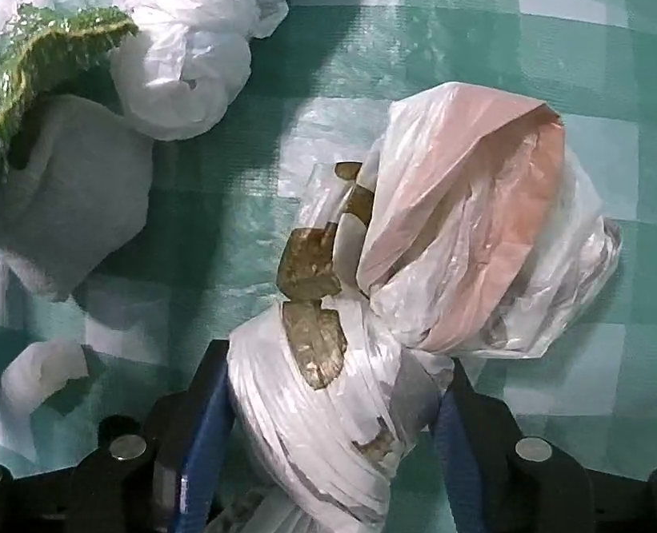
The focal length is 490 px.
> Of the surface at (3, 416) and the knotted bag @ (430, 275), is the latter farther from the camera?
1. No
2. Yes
1
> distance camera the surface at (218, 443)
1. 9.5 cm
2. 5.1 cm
1
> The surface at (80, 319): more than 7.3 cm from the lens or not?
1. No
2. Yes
2
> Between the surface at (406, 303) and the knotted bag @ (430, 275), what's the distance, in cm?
0.7 cm.
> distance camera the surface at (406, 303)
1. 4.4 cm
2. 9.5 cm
2
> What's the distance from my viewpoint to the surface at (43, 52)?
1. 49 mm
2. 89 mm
2
